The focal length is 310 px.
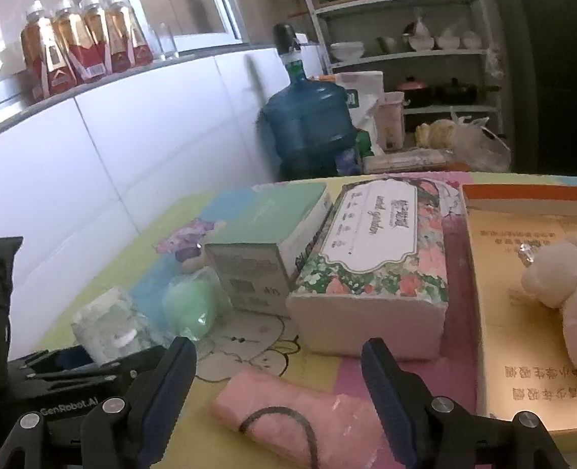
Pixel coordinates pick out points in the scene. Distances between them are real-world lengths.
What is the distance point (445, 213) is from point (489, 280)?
0.340 ft

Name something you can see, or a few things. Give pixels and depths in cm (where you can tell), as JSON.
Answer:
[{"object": "floral tissue box", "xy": [373, 262], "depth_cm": 15.8}, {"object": "mint box", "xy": [267, 244], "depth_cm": 18.9}, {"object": "dark fridge", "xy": [551, 66]}, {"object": "tray", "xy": [490, 198], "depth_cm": 24.2}]

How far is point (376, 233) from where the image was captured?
17.7 centimetres

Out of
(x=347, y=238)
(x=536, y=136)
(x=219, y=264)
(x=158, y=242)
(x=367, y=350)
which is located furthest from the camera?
(x=536, y=136)

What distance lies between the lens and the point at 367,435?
0.12 metres

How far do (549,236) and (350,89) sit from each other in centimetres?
107.6

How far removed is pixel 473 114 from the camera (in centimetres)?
153.7

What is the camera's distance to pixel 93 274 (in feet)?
1.32

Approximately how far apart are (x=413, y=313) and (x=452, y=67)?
2.06 metres

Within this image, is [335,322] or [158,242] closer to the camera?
[335,322]

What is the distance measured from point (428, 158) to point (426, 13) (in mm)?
1377

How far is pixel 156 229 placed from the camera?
46.0 centimetres

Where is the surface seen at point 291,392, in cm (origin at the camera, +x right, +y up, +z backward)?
(0.2, -8.3, -14.9)

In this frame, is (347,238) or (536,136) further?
(536,136)

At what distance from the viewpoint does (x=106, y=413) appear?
62 mm

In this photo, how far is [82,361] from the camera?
7.93 inches

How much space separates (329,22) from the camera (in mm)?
1712

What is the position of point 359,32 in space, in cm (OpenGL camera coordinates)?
(46.5, 132.4, -168.8)
